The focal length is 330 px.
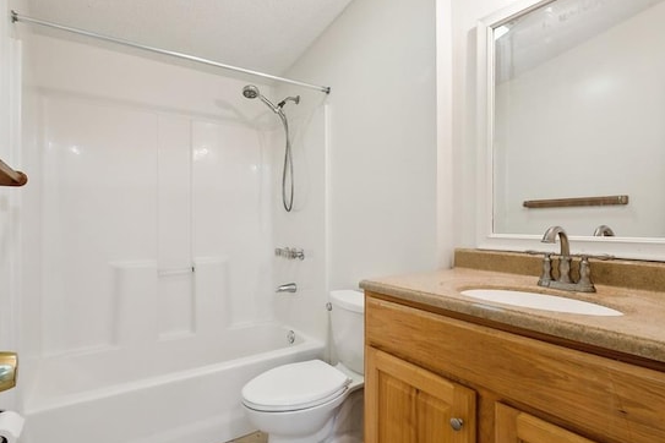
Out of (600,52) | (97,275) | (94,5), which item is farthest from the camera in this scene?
(97,275)

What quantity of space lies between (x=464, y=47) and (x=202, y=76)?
182 cm

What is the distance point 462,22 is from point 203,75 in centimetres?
179

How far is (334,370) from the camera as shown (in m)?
1.56

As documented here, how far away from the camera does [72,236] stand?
1.96 m

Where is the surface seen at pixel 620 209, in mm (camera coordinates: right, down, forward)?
(875, -34, 1069)

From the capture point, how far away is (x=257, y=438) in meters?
1.72

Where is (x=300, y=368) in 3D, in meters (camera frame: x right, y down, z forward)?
(-0.16, 0.71, 1.58)

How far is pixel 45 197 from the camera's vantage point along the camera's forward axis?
1895mm

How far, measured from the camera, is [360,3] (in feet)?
5.91

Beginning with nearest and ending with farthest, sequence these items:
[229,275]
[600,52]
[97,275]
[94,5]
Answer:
[600,52] < [94,5] < [97,275] < [229,275]

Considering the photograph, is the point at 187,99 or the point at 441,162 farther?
the point at 187,99

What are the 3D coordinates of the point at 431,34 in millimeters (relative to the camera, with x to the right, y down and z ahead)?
(413, -785, 1443)

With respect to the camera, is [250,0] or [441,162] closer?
[441,162]

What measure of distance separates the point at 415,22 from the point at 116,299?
7.58ft

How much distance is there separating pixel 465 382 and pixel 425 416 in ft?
0.57

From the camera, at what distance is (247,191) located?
2621mm

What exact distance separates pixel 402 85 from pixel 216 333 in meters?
2.04

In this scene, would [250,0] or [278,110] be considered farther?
[278,110]

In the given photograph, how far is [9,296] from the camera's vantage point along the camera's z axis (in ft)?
3.80

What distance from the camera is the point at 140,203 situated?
7.13 feet

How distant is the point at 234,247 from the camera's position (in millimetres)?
2538

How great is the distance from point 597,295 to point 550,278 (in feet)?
0.44
